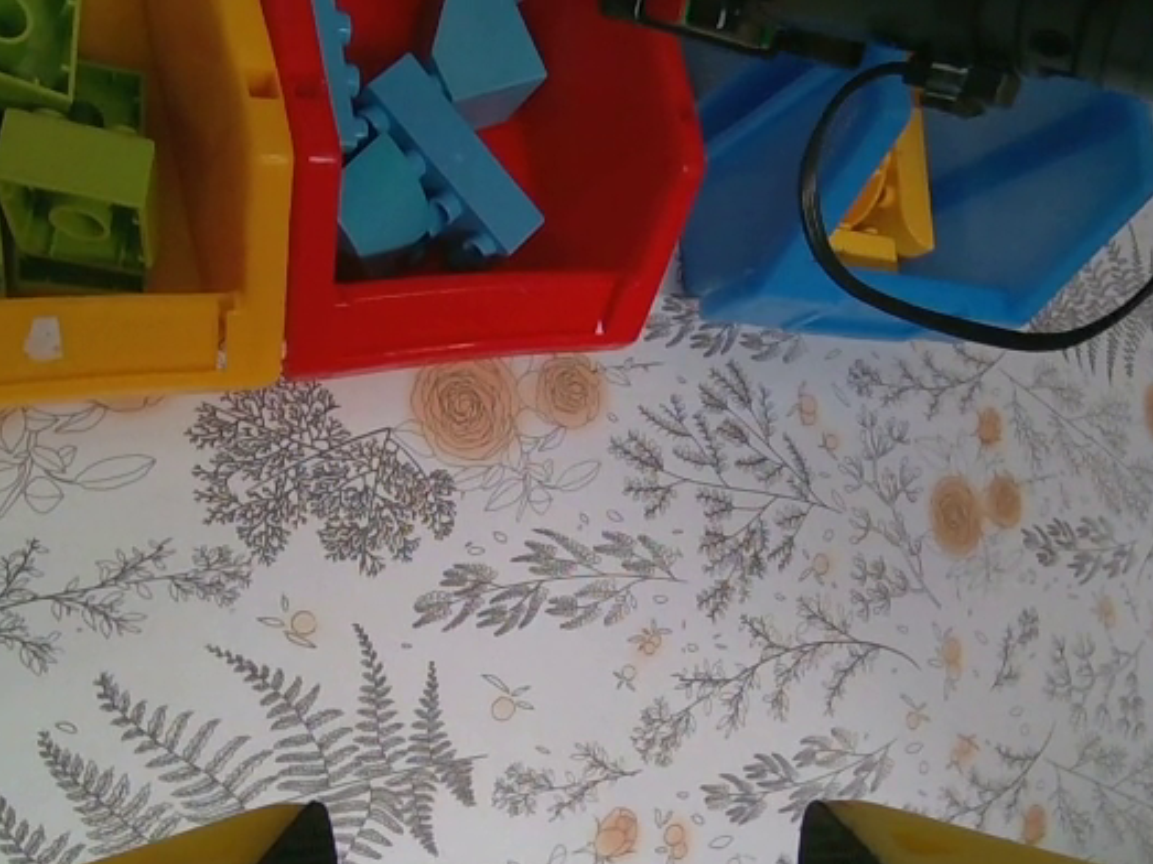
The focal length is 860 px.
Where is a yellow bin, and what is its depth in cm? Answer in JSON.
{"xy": [203, 329], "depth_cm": 21.4}
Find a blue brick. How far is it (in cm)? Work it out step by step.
Pixel: (488, 217)
Edges: (372, 81), (511, 252)
Size in pixels = √((511 - 372)² + (252 - 81)²) = 220 px
Physical size ≈ 6.3 cm
Distance from the camera = focal length · physical size / size in pixels = 860 · 6.3 / 220 = 24.6 cm
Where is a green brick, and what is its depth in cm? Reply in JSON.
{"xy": [71, 184], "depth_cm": 19.5}
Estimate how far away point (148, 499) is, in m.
0.24
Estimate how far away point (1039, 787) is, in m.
0.43
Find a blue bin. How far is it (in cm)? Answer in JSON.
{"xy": [1037, 179], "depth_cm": 34.5}
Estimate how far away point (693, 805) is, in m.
0.33
